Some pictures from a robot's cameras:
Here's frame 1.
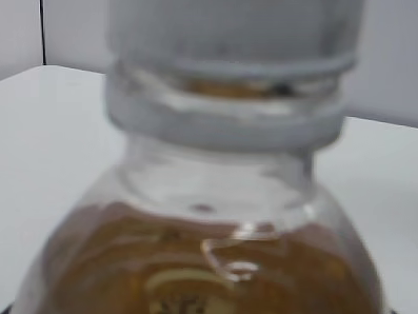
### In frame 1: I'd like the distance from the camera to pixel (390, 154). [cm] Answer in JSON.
{"answer_cm": 52}

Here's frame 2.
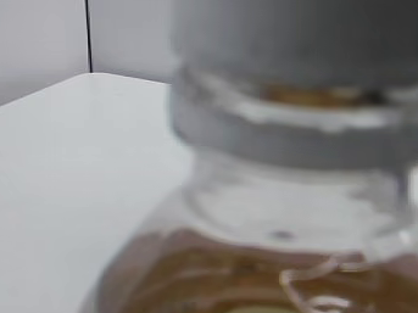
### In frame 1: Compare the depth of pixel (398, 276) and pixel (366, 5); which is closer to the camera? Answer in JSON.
{"answer": "pixel (398, 276)"}

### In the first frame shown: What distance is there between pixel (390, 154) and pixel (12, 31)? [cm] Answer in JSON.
{"answer_cm": 46}

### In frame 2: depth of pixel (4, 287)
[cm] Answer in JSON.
{"answer_cm": 34}

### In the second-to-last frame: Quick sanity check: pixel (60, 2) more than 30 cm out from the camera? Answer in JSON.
{"answer": true}

